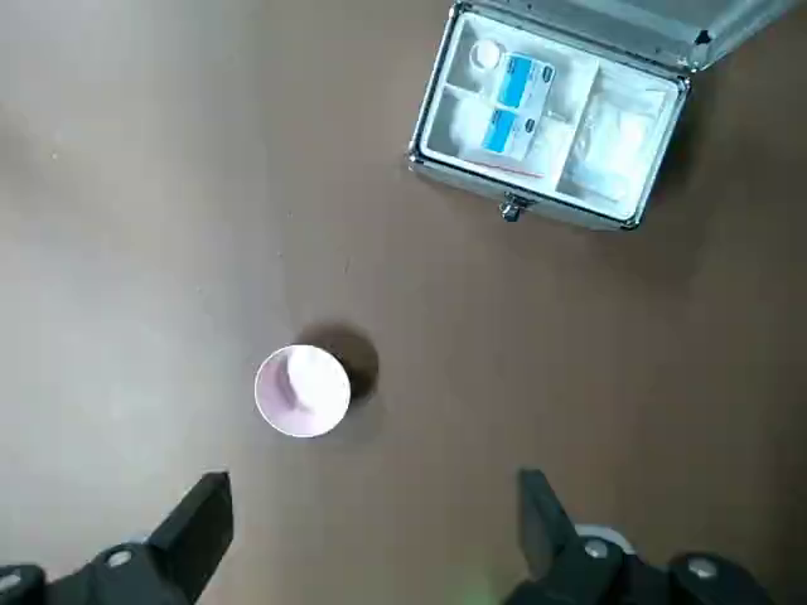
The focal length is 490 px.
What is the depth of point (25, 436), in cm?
66.6
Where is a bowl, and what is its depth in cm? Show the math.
Location: (303, 391)
Edges: (302, 344), (302, 437)
Size in the image = 437 - 344 = 93 px
Physical size: about 11.8 cm
Distance = focal length * physical size / size in the image = 490 * 11.8 / 93 = 62.2 cm
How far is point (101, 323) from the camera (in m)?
0.641
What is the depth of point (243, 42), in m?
0.586
